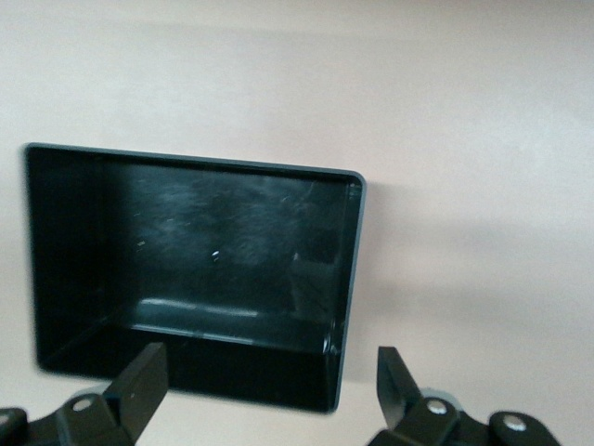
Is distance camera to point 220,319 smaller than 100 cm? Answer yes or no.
yes
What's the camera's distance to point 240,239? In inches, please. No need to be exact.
17 in
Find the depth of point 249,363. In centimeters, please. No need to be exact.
41 cm
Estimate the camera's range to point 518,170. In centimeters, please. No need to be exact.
39 cm
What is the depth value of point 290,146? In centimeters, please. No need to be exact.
41 cm
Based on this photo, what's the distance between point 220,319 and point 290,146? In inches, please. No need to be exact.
9 in
